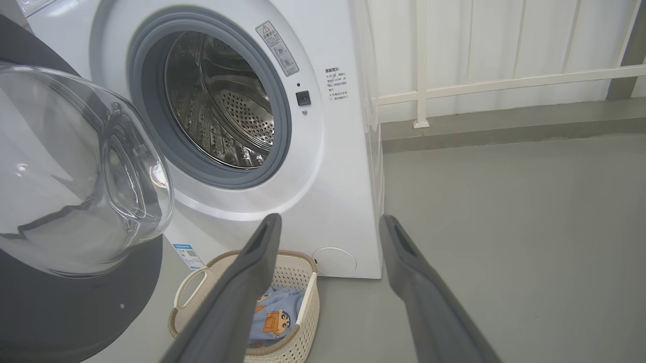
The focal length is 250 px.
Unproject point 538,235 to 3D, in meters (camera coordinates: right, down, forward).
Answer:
(0.577, 0.096, 0.637)

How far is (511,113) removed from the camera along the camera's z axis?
1.157 m

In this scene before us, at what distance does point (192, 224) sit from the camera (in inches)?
25.67

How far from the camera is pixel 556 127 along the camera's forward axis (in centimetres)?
98.4

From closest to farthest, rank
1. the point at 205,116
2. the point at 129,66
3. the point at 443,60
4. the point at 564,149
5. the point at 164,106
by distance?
the point at 129,66 < the point at 164,106 < the point at 205,116 < the point at 564,149 < the point at 443,60

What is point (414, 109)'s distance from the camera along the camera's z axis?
1259 millimetres

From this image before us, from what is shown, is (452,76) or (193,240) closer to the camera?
(193,240)

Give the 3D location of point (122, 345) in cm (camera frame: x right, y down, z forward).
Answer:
(-50.6, 38.0, 62.8)

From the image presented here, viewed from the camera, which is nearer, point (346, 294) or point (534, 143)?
point (346, 294)

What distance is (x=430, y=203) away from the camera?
0.846 meters

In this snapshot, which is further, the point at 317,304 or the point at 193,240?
the point at 193,240

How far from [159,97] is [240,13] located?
0.287m

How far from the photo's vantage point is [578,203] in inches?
27.34

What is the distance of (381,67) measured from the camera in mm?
1178

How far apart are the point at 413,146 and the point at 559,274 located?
0.780m

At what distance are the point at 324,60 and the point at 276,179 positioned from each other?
9.85 inches

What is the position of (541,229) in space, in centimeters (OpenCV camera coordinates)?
(59.8, 8.2, 65.2)

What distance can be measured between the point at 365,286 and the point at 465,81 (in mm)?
1078

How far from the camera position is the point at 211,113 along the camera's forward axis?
0.819 m

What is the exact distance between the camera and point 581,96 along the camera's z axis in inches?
42.91

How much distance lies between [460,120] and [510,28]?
0.393m

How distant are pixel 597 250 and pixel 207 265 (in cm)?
93.8

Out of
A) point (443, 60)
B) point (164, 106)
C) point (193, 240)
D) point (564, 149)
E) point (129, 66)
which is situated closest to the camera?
point (129, 66)
